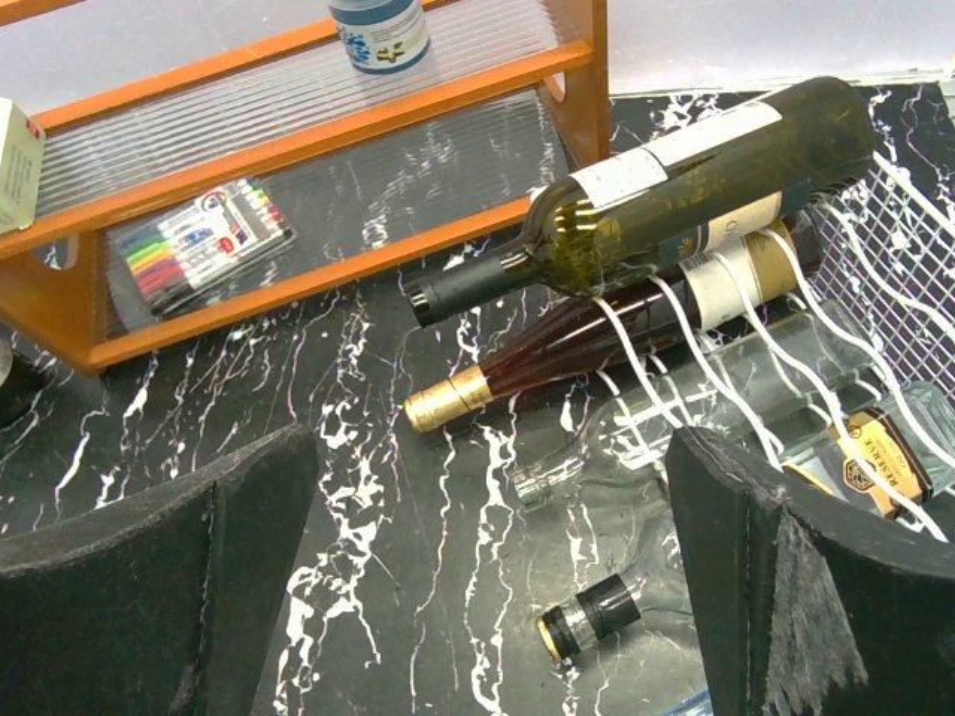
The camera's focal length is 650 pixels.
Q: Claim one: the gold foil cap at (457, 396) sits left of the dark wine bottle at (782, 149). Claim two: the gold foil cap at (457, 396) sits right of the dark wine bottle at (782, 149). Which claim is false, the first claim or the second claim?
A: the first claim
B: the second claim
A: B: the second claim
Q: To avoid crossing, the arm entering from the image's right edge should take which object, the gold foil cap at (457, 396) or the dark wine bottle at (782, 149)?
A: the dark wine bottle
B: the gold foil cap
A: A: the dark wine bottle
